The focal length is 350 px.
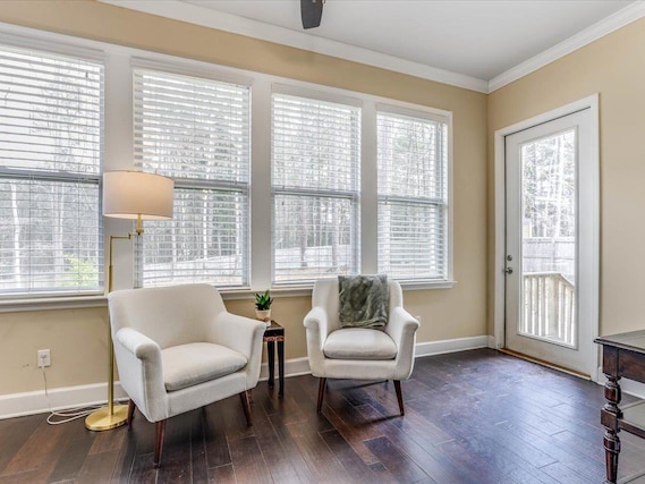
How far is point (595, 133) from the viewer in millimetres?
2859

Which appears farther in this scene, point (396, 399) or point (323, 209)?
point (323, 209)

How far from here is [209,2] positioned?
257cm

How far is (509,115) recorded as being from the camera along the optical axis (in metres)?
3.61

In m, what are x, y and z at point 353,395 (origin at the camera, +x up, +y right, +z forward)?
(-1.12, 0.22, 2.56)

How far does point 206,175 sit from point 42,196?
1070 millimetres

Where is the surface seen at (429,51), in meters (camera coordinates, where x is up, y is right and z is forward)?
(1.76, 0.98, 3.24)

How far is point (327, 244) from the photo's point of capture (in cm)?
311

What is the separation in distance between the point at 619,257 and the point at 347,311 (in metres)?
2.13

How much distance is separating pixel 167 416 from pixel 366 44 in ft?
10.6

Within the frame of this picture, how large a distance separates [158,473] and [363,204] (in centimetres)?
243

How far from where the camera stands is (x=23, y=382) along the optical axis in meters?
2.22

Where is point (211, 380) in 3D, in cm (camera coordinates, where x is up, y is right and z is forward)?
(-77, -62, 194)

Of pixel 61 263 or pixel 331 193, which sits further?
pixel 331 193

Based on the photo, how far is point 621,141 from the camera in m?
2.70

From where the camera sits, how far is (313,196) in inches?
120

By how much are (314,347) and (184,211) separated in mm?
1411

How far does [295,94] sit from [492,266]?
2.68m

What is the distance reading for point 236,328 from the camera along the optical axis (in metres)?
2.22

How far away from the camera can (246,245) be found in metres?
2.84
